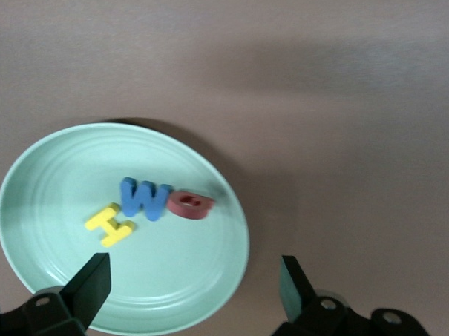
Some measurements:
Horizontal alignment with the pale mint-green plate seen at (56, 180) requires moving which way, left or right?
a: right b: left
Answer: b: left
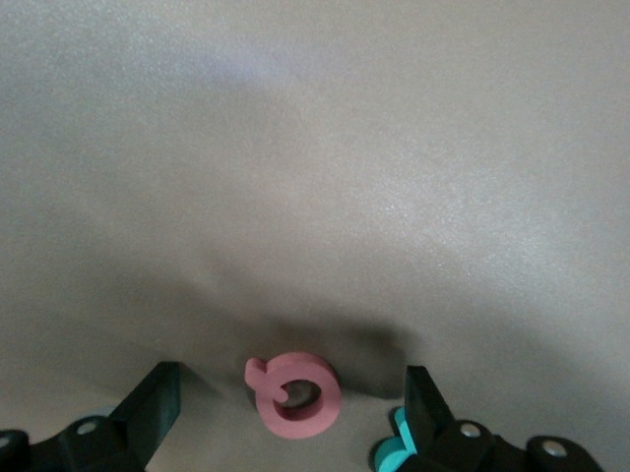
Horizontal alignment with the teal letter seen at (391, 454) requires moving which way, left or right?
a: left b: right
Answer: b: right
